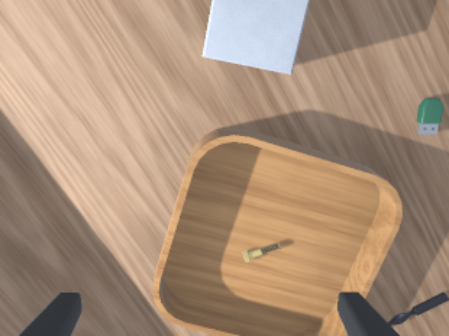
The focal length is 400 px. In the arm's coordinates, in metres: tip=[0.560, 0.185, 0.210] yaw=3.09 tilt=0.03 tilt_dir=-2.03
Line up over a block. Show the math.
Block: at (257, 15)
Going straight down, the gripper lands at: (208, 148)
Error right in the picture: about 0.029 m
Error up in the picture: about 0.088 m
Picture right, in the arm's axes = (cos(yaw), sin(yaw)) = (cos(3.09), sin(3.09)) = (-0.999, 0.052)
Picture up, in the arm's axes = (-sin(yaw), cos(yaw)) = (-0.052, -0.999)
Move = error right * picture right + error up * picture up = 0.029 * (-0.999, 0.052) + 0.088 * (-0.052, -0.999) = (-0.034, -0.086) m
Goal = tip + move = (0.560, 0.185) + (-0.034, -0.086) = (0.526, 0.099) m
Length of the move = sqrt((-0.034)^2 + (-0.086)^2) = 0.092 m
Lined up before moving (within 0.02 m)? 0.092 >= 0.02, so no
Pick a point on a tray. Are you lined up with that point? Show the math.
Tray: at (264, 212)
Going straight down, the gripper lands at: (208, 148)
Error right in the picture: about 0.047 m
Error up in the picture: about -0.063 m
Picture right, in the arm's axes = (cos(yaw), sin(yaw)) = (cos(3.09), sin(3.09)) = (-0.999, 0.052)
Picture up, in the arm's axes = (-sin(yaw), cos(yaw)) = (-0.052, -0.999)
Move = error right * picture right + error up * picture up = 0.047 * (-0.999, 0.052) + (-0.063) * (-0.052, -0.999) = (-0.044, 0.065) m
Goal = tip + move = (0.560, 0.185) + (-0.044, 0.065) = (0.516, 0.250) m
Length of the move = sqrt((-0.044)^2 + 0.065^2) = 0.078 m
Lined up (within 0.02 m)? 0.078 >= 0.02, so no
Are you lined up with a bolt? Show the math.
Bolt: at (258, 252)
Going straight down, the gripper lands at: (208, 148)
Error right in the picture: about 0.043 m
Error up in the picture: about -0.097 m
Picture right, in the arm's axes = (cos(yaw), sin(yaw)) = (cos(3.09), sin(3.09)) = (-0.999, 0.052)
Picture up, in the arm's axes = (-sin(yaw), cos(yaw)) = (-0.052, -0.999)
Move = error right * picture right + error up * picture up = 0.043 * (-0.999, 0.052) + (-0.097) * (-0.052, -0.999) = (-0.038, 0.099) m
Goal = tip + move = (0.560, 0.185) + (-0.038, 0.099) = (0.522, 0.284) m
Length of the move = sqrt((-0.038)^2 + 0.099^2) = 0.106 m
Lined up (within 0.02 m)? 0.106 >= 0.02, so no
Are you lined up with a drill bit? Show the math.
Drill bit: at (421, 309)
Going straight down, the gripper lands at: (208, 148)
Error right in the picture: about 0.194 m
Error up in the picture: about -0.156 m
Picture right, in the arm's axes = (cos(yaw), sin(yaw)) = (cos(3.09), sin(3.09)) = (-0.999, 0.052)
Picture up, in the arm's axes = (-sin(yaw), cos(yaw)) = (-0.052, -0.999)
Move = error right * picture right + error up * picture up = 0.194 * (-0.999, 0.052) + (-0.156) * (-0.052, -0.999) = (-0.186, 0.166) m
Goal = tip + move = (0.560, 0.185) + (-0.186, 0.166) = (0.374, 0.351) m
Length of the move = sqrt((-0.186)^2 + 0.166^2) = 0.249 m
Lined up (within 0.02 m)? 0.249 >= 0.02, so no
